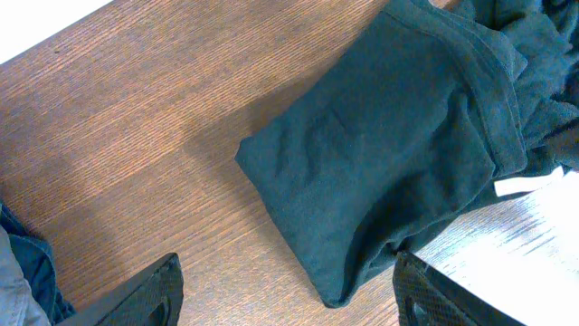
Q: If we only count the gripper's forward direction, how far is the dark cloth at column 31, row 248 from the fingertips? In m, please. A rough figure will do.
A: 0.12 metres
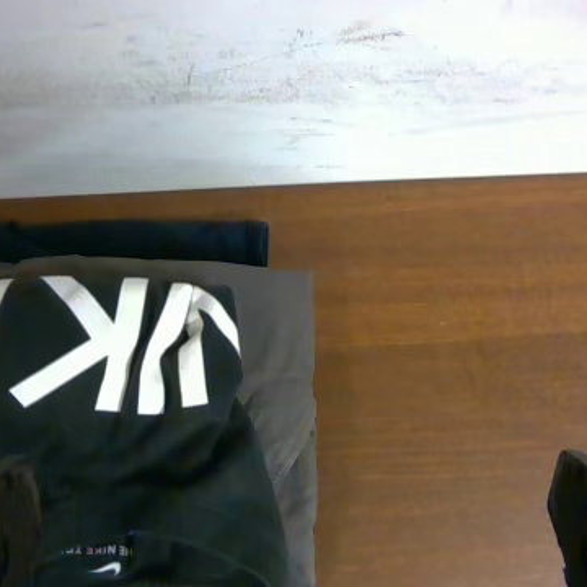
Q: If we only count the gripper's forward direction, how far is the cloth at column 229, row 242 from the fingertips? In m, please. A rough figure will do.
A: 0.33 metres
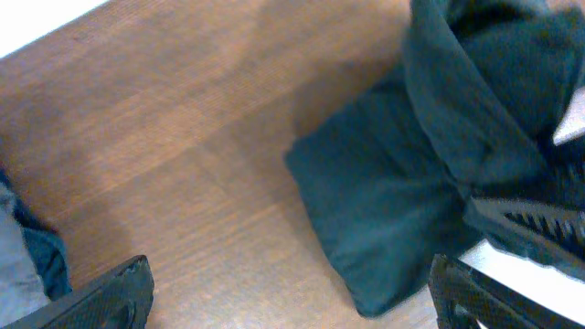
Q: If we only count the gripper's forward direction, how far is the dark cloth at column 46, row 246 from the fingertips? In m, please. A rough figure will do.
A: 0.12 metres
